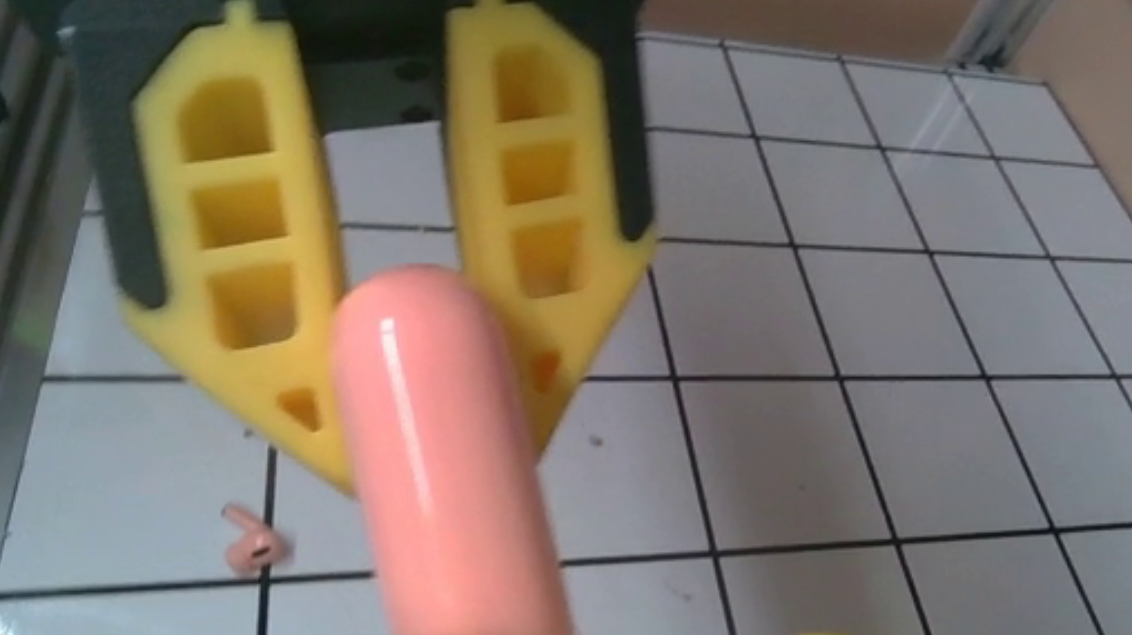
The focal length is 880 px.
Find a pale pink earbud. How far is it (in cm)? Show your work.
Location: (259, 546)
Opposite edges: (255, 516), (258, 572)
Size in the image = √((258 - 255)² + (572 - 516)²) = 56 px
Actual size ≈ 2.4 cm
Depth = focal length · actual size / size in the image = 880 · 2.4 / 56 = 37.7 cm
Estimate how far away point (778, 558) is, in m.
0.43
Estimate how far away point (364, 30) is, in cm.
14.4
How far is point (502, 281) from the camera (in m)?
0.12
